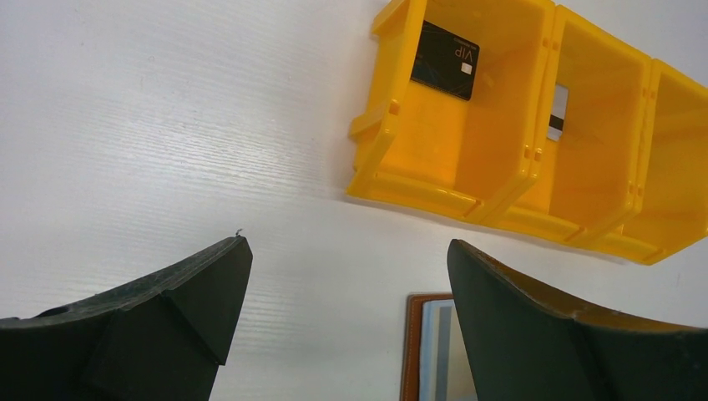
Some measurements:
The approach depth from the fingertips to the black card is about 227 millimetres.
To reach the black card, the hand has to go right.
